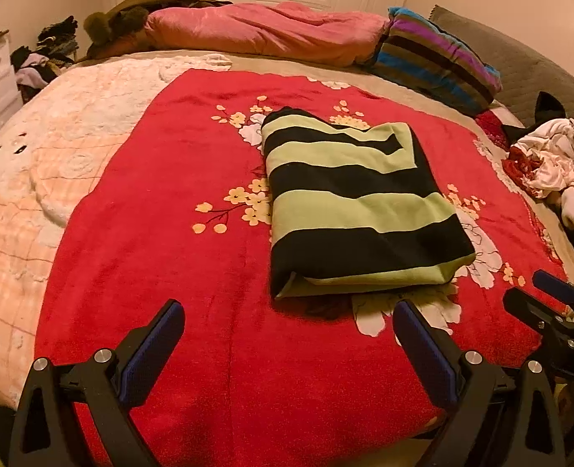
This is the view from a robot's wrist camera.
- What's the camera's distance to the surface at <451, 228>? Answer in a sentence.
- The surface at <451, 228> appears at a camera distance of 20.8 cm.
- What's the camera's distance to the red floral blanket at <187, 259>? Answer in a sentence.
- Along the camera's viewing axis, the red floral blanket at <187, 259> is 21.6 cm out.
- How far away does the pink quilt at <263, 29> sit from the point where this was shot? Answer in a sentence.
- Relative to the camera, the pink quilt at <263, 29> sits at a depth of 65.4 cm.
- Could you estimate how far the striped pillow at <438, 58> is from the camera? Answer in a sentence.
- Seen from the camera, the striped pillow at <438, 58> lies at a depth of 71.2 cm.
- camera to the surface at <234, 412> distance pls
Answer in a sentence.
- Measured from the camera, the surface at <234, 412> is 14.9 cm away.
- Does the surface at <391, 405> lie farther from the camera than the surface at <103, 128>?
- no
- the surface at <188, 171> further than 20 cm from cam
- yes
